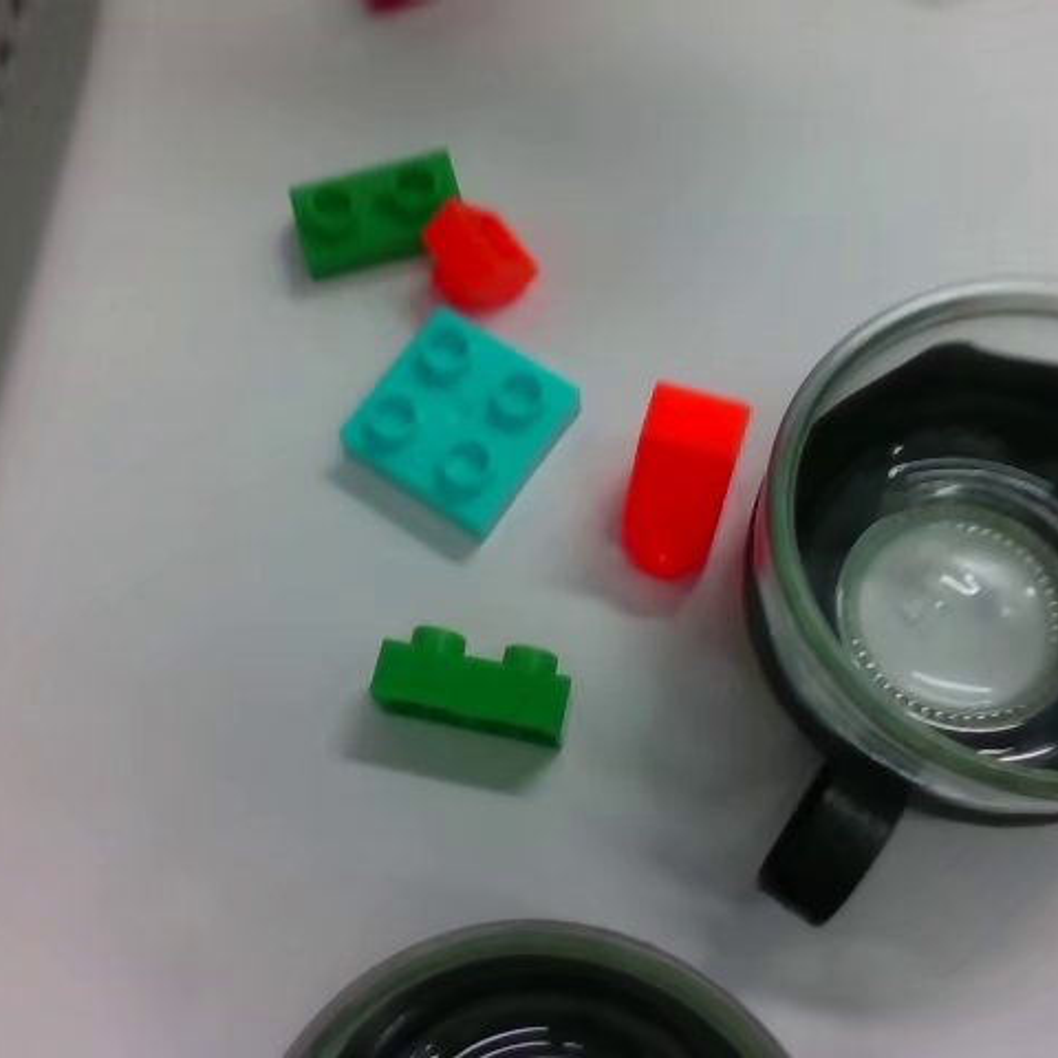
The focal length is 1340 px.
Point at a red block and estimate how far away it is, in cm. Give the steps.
Position in the image: (682, 472)
Edges: (630, 471), (726, 498)
Span in the image = √((726 − 630)² + (498 − 471)²) = 100 px
Physical span ≈ 1.6 cm
Distance = focal length × physical span ÷ span in the image = 1340 × 1.6 ÷ 100 = 21.4 cm
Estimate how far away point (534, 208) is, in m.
0.261
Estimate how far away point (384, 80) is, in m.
0.273
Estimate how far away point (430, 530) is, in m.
0.240
